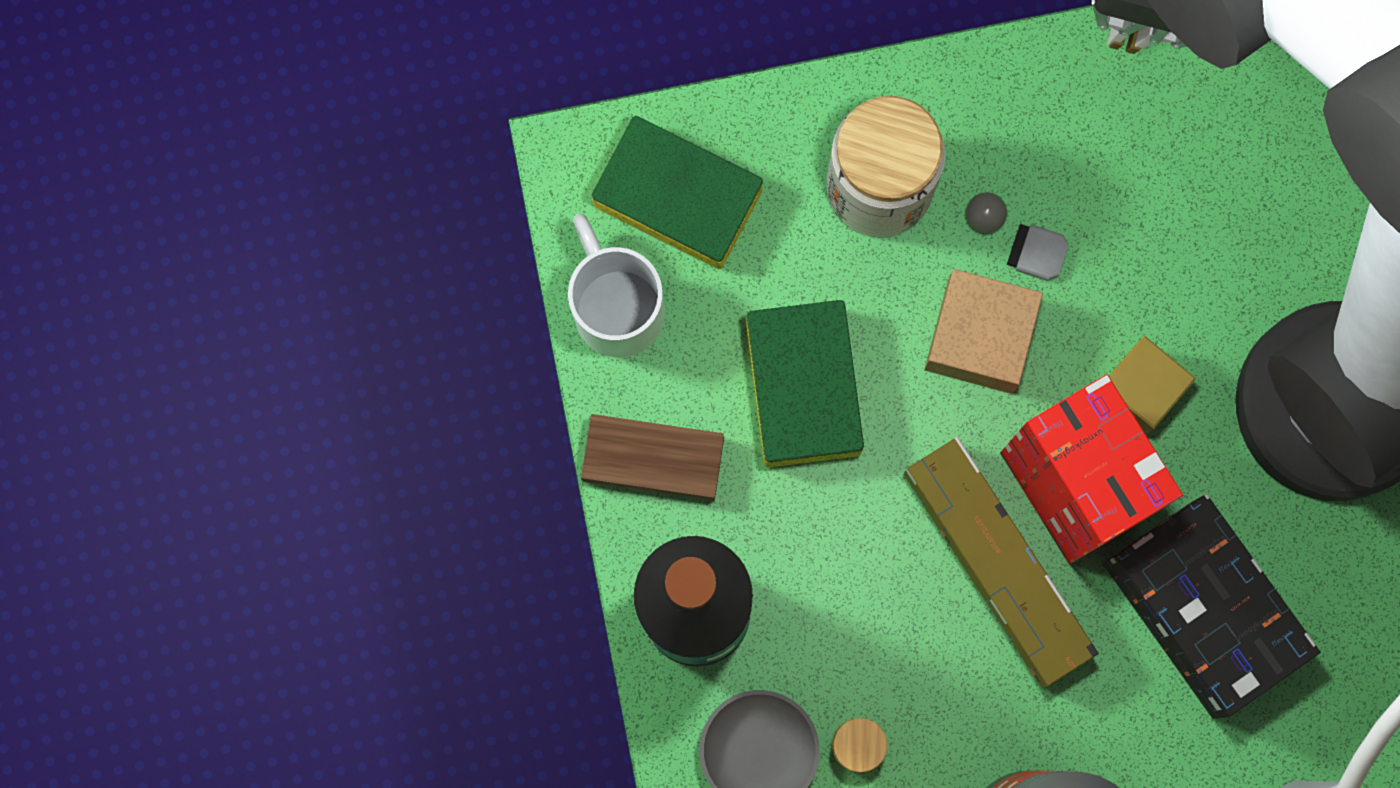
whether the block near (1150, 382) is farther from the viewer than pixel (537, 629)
Nope
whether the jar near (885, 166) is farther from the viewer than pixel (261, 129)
Nope
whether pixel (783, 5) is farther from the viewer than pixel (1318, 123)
Yep
